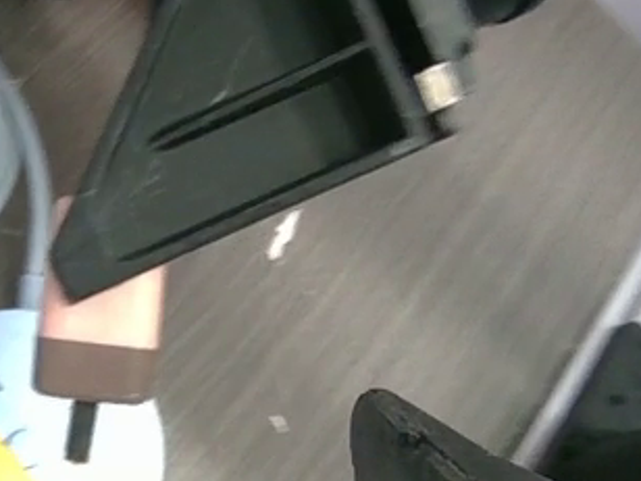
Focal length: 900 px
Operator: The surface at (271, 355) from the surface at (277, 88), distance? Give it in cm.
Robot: 23.6 centimeters.
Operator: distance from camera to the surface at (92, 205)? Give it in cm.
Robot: 18.2 centimeters.
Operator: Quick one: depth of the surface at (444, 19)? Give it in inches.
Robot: 7.8 inches.
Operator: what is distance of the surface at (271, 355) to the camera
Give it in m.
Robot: 0.411 meters.
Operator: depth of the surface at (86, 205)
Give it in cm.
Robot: 18.2 centimeters.
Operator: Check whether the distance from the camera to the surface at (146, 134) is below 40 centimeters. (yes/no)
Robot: Yes.
